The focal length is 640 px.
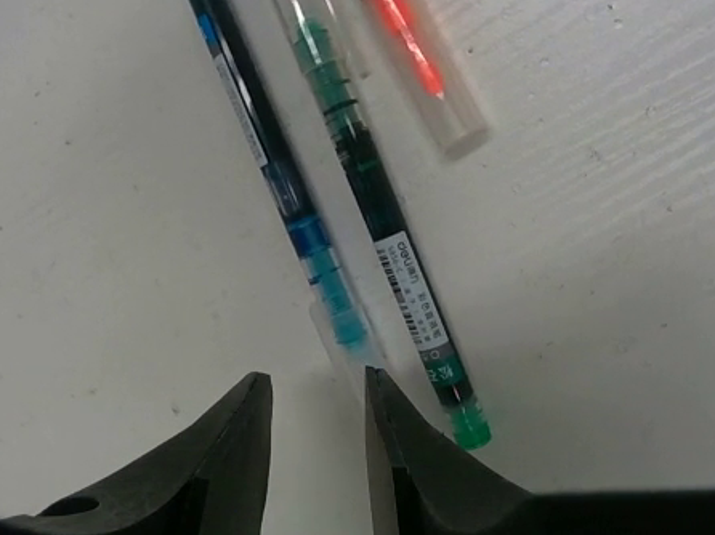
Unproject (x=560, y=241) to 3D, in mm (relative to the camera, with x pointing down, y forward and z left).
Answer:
(-6, 149, -47)

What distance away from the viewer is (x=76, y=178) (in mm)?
196

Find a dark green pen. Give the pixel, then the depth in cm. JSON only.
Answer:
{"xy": [379, 196], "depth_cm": 15.5}

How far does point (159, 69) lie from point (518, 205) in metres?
0.10

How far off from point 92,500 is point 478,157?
112mm

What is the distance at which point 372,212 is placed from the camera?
156 mm

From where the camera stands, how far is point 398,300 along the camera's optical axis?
16.0 centimetres

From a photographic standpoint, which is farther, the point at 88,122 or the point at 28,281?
the point at 28,281

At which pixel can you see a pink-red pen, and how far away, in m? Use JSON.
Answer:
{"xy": [403, 8], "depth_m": 0.143}

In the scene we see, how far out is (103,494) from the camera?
3.00 inches

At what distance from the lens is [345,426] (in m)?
0.18

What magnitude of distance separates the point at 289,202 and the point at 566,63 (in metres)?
0.07

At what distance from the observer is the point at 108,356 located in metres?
0.21

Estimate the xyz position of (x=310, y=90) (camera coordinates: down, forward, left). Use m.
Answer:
(-0.044, 0.161, 0.012)

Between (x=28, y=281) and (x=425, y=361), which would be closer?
(x=425, y=361)

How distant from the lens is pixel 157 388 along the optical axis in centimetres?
20.3

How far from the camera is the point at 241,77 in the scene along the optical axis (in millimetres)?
161

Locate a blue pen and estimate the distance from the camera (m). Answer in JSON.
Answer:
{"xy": [265, 138], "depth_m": 0.162}

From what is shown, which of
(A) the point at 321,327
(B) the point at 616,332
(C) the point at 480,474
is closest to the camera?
(C) the point at 480,474
